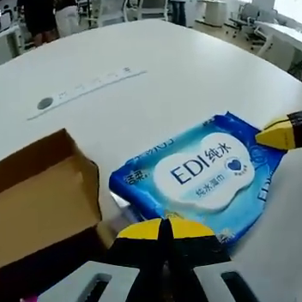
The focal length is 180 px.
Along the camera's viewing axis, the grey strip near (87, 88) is 36.6 cm out.
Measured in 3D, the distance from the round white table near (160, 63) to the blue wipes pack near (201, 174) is 37.8 cm.
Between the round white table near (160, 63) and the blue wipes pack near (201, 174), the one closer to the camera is the blue wipes pack.
